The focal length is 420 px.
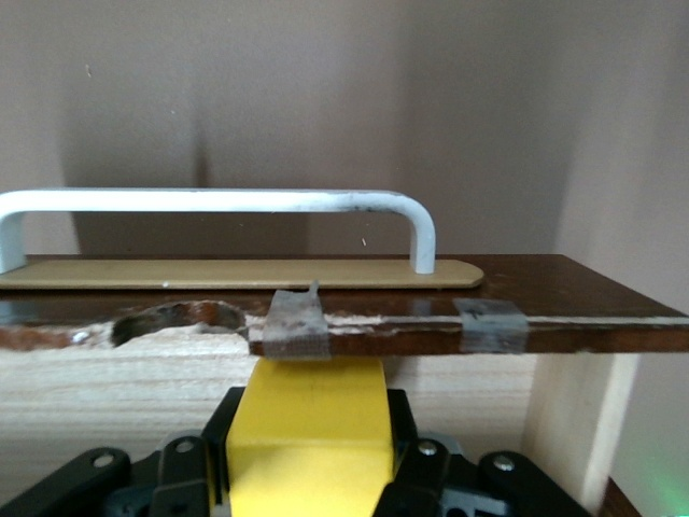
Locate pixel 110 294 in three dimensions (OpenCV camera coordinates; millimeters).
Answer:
(-83, 12, 146)

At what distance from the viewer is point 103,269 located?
0.523 feet

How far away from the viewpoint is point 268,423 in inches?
4.65

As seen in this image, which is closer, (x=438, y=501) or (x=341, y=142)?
(x=438, y=501)

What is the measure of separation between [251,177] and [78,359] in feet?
0.511

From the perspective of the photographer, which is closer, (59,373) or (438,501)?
(438,501)

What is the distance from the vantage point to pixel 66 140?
0.928 ft

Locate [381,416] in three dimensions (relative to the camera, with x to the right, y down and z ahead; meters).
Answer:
(0.010, 0.045, 0.121)

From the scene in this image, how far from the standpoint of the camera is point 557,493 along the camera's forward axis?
9.6 cm

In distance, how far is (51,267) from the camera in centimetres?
16.1

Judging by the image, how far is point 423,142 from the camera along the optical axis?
291 mm

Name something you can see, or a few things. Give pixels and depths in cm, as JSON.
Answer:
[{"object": "yellow block", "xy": [312, 431], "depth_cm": 11.5}]

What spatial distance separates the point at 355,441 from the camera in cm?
11.2

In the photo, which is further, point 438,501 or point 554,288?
point 554,288

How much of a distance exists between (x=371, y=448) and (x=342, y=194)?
0.079 m

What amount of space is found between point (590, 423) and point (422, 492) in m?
0.112

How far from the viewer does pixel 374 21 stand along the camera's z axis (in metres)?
0.265

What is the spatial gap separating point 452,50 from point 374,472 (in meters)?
0.260
